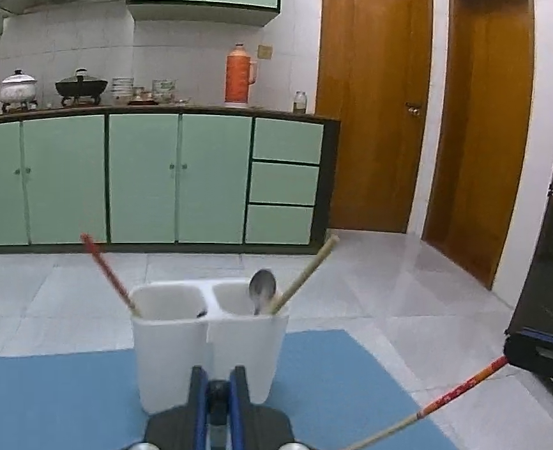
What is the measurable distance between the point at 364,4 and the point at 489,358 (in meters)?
2.341

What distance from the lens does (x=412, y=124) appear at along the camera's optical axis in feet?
9.212

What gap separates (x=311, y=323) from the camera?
156.0cm

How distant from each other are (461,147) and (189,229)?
2.098 m

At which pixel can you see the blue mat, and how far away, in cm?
(35,429), 29.9 cm

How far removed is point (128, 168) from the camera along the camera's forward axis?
189.5cm

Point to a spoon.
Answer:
(263, 291)

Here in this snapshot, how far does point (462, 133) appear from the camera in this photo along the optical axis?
8.914 ft

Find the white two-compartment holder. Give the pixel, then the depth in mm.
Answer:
(208, 346), 343 mm

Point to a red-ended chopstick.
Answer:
(448, 397)

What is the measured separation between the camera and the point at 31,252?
188.6 cm

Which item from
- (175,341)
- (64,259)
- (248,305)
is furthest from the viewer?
(64,259)

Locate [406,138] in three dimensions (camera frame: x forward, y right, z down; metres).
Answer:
(2.826, 0.992, -0.672)

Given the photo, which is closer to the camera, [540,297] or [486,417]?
[486,417]

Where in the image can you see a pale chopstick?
[303,274]

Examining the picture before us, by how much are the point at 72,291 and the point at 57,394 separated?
1.377m

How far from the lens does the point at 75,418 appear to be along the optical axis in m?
0.327

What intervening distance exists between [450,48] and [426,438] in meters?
2.902

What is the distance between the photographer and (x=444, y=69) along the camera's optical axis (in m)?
2.600

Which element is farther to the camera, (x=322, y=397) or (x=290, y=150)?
(x=290, y=150)

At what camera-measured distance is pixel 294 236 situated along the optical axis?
223.1 cm

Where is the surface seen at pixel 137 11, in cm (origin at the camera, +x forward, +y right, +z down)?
(190.9, -72.8, -125.6)
